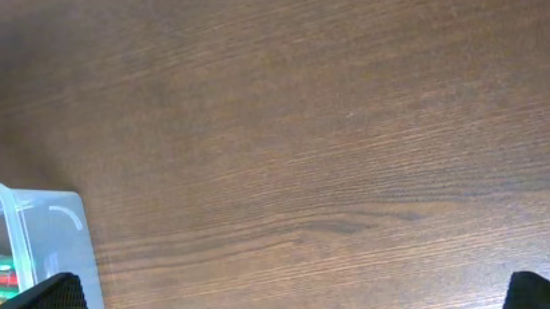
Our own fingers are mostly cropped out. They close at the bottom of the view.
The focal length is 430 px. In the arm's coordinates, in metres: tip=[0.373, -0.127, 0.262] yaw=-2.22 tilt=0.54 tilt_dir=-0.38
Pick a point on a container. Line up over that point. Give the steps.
Container: at (23, 225)
Going straight down, the gripper lands at: (341, 209)
Offset right in the picture ≈ -0.223 m
Offset up in the picture ≈ -0.009 m
Picture right, in the arm's axes = (cos(yaw), sin(yaw)) = (cos(-2.22), sin(-2.22)) = (-0.605, -0.797)
Picture up, in the arm's axes = (-sin(yaw), cos(yaw)) = (0.797, -0.605)
Move = offset right × picture right + offset up × picture up = -0.223 × (-0.605, -0.797) + (-0.009) × (0.797, -0.605) = (0.128, 0.183) m
New position = tip + move = (0.373, -0.127) + (0.128, 0.183) = (0.501, 0.056) m
Length of the move = √(0.128² + 0.183²) = 0.223 m
Already lined up (within 0.02 m)? 0.223 ≥ 0.02, so no
